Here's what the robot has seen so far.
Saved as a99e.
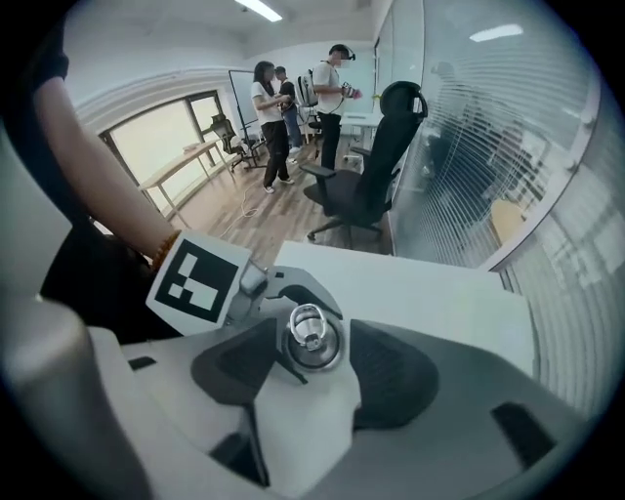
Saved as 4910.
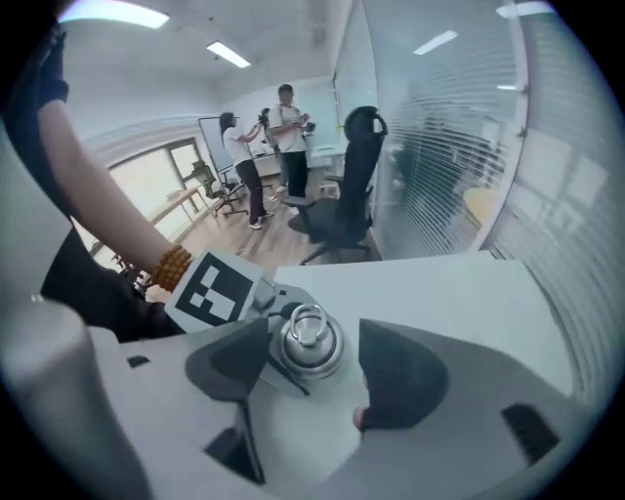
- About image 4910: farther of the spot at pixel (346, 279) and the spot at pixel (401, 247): the spot at pixel (401, 247)
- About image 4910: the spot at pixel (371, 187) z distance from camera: 90 centimetres
